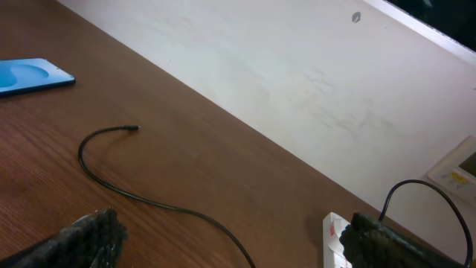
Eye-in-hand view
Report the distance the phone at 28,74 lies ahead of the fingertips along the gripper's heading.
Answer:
29.0 centimetres
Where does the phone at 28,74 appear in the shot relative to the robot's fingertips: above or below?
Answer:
above
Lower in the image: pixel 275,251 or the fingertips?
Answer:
pixel 275,251
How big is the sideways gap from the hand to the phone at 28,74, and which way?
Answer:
31.4 centimetres to the left
